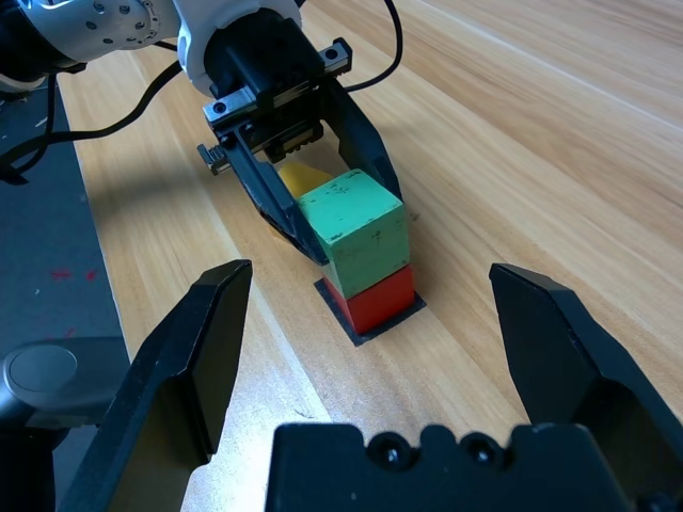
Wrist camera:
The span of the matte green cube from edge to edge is 4.3 centimetres.
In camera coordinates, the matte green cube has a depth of 20.0 centimetres.
